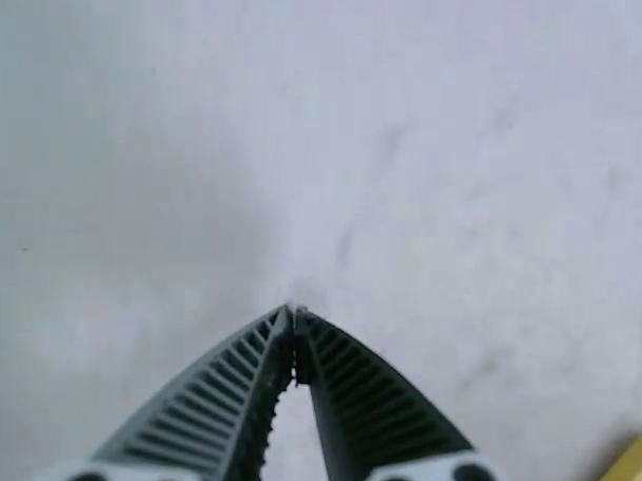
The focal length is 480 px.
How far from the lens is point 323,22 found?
0.138 metres

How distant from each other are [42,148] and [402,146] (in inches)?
4.30

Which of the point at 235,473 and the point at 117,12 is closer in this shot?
the point at 235,473

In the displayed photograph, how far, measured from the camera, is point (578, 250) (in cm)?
14.4

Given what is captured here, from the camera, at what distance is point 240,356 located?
10.5cm

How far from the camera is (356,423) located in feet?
0.303

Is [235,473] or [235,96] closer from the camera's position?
[235,473]

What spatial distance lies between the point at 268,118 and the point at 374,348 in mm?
78

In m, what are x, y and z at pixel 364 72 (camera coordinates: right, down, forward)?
(0.013, -0.049, 0.139)

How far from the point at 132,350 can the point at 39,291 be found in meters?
0.035

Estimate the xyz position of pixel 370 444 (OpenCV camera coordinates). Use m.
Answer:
(0.009, 0.037, 0.088)

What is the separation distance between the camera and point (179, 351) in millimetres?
154

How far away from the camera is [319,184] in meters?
0.144

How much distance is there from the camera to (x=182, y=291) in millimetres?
151

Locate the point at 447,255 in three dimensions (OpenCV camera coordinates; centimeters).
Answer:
(3.9, 0.5, 14.6)

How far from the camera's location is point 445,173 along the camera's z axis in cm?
14.2

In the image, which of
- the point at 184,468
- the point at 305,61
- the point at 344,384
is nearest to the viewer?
the point at 184,468

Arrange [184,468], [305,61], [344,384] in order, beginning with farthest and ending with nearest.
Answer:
1. [305,61]
2. [344,384]
3. [184,468]

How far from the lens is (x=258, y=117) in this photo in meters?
0.142

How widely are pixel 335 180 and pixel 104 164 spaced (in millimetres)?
71

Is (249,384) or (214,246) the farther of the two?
(214,246)

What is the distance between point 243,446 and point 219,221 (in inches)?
2.99

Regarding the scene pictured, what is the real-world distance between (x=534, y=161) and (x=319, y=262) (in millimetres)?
70
